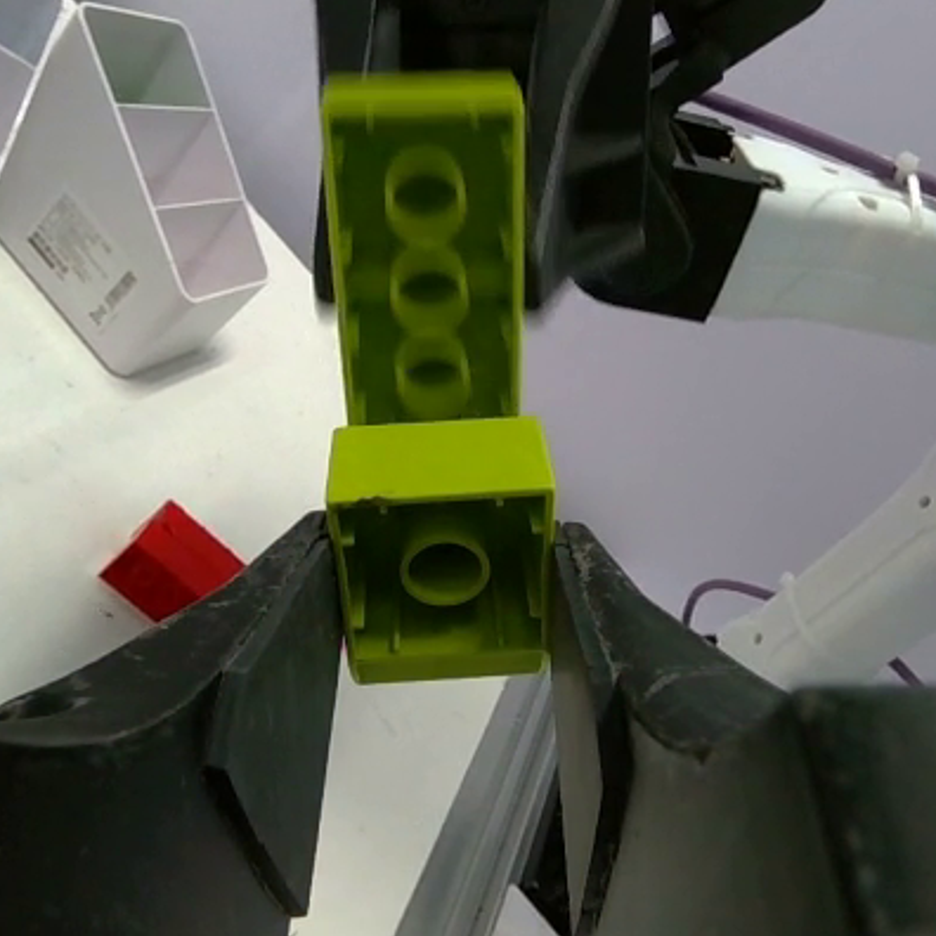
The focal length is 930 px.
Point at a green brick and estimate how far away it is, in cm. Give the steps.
Position in the image: (438, 507)
Endpoints: (436, 424), (451, 676)
Size in pixels = sqrt((451 - 436)^2 + (676 - 424)^2) = 252 px
Physical size ≈ 4.0 cm
Distance from the camera = focal length * physical size / size in pixels = 930 * 4.0 / 252 = 14.8 cm
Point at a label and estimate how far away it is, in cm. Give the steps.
Position in the image: (91, 270)
Endpoints: (43, 220), (119, 308)
Size in pixels = sqrt((119 - 43)^2 + (308 - 220)^2) = 116 px
Physical size ≈ 6.4 cm
Distance from the camera = focal length * physical size / size in pixels = 930 * 6.4 / 116 = 51.3 cm
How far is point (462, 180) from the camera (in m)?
0.146
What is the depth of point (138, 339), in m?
0.515
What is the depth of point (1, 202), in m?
0.514
